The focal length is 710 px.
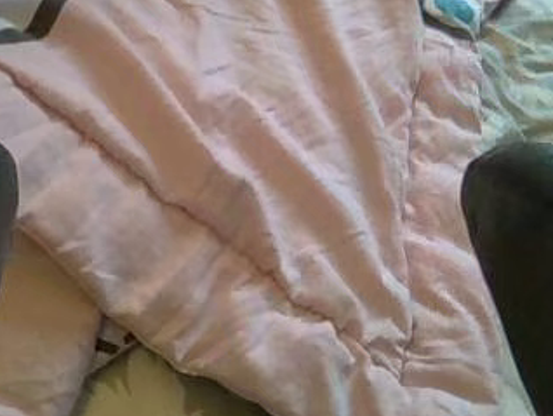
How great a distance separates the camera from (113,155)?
282 millimetres

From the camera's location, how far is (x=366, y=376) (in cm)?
28.5

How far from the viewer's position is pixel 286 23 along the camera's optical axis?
39.2cm

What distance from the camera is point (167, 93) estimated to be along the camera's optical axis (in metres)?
0.30

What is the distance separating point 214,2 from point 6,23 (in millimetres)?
126

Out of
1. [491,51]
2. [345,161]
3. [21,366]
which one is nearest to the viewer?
[21,366]

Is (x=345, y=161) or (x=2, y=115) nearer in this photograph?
(x=2, y=115)

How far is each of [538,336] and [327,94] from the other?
0.29 metres

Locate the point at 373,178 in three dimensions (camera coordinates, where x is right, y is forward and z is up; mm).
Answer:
(45, 345, 15)

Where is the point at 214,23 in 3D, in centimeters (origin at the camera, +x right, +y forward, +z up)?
(-3.4, 36.9, 9.9)

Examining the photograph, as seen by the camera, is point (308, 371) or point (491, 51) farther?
point (491, 51)

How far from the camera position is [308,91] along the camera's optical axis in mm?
364

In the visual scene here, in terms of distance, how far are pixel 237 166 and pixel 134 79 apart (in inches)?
2.32

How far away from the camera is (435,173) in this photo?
37.0 centimetres

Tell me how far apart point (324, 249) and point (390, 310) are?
3.7 centimetres

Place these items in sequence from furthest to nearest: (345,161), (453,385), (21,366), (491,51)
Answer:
(491,51) > (345,161) > (453,385) > (21,366)

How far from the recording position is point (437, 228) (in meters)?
0.35

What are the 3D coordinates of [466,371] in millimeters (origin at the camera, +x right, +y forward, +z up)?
(74, 297, -64)

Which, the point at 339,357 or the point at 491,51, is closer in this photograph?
the point at 339,357

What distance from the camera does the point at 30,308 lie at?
0.25 m

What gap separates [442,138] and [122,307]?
0.673ft

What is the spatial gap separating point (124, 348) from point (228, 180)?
80 millimetres

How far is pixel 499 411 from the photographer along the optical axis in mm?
292
